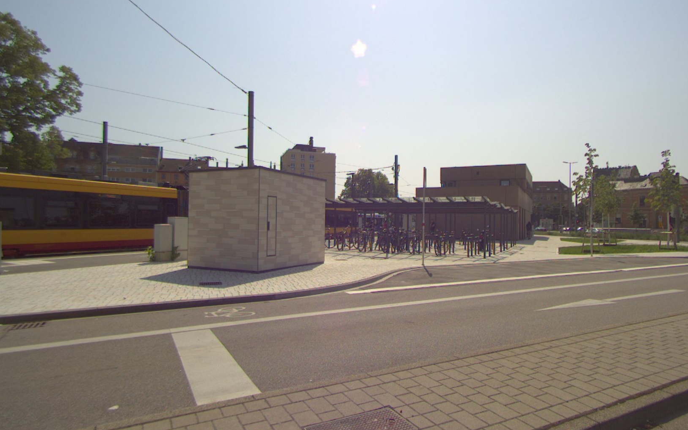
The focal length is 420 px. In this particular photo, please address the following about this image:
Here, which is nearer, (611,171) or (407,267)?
(407,267)

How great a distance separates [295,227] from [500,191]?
1064 inches

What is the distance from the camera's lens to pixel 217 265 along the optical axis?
12.2 meters

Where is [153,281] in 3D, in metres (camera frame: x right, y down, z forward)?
(-4.31, 1.44, 9.54)

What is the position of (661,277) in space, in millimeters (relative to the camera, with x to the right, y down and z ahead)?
(8197, 1544, 10544)

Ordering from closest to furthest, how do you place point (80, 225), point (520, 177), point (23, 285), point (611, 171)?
point (23, 285), point (80, 225), point (611, 171), point (520, 177)

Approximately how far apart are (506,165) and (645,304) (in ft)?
130

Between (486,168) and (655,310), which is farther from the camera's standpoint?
(486,168)

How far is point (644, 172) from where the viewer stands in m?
25.8

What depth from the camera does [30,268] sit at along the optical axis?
11001mm

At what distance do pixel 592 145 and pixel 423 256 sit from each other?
14058 mm

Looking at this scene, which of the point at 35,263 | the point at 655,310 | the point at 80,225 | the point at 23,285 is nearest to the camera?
the point at 655,310

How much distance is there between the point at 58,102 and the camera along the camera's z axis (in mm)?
41991

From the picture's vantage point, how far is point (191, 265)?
41.4 feet

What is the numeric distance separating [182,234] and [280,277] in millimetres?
6439

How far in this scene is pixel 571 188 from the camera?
2401 cm

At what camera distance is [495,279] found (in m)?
10.3

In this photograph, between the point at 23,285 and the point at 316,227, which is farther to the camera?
the point at 316,227

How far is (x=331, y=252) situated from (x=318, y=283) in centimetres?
935

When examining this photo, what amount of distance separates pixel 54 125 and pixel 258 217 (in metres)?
46.6

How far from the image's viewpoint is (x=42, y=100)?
44453mm

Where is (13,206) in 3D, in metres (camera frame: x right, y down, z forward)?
(-14.41, -0.37, 18.55)

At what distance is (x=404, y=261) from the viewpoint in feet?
46.1
